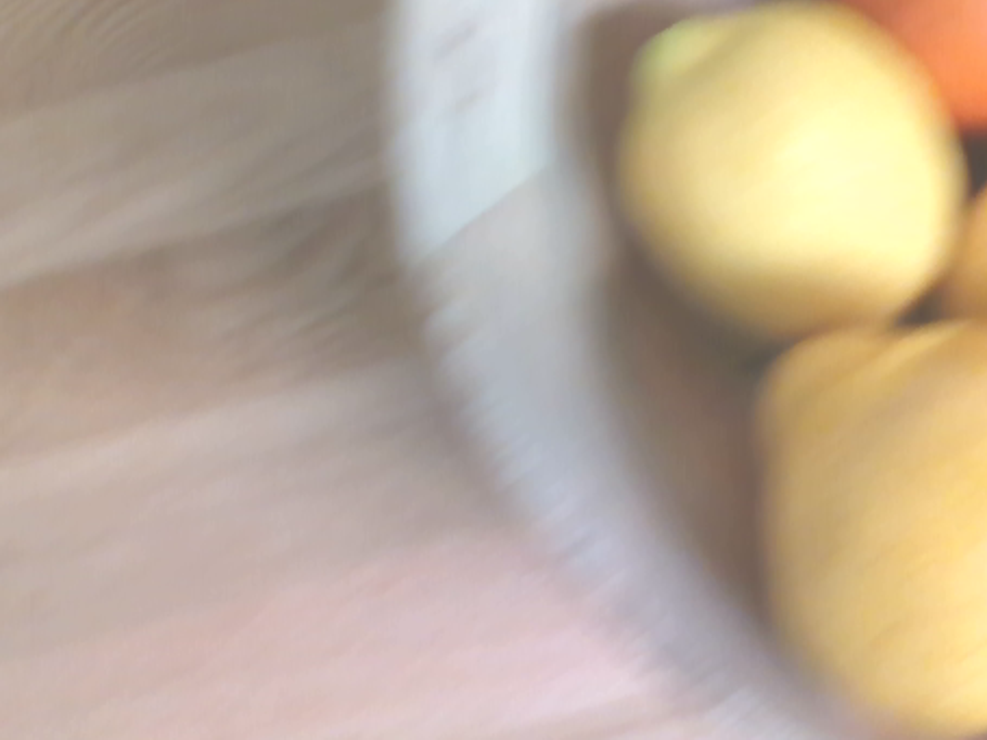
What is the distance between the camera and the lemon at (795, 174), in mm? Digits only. 298
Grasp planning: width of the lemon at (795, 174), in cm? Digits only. 8.3
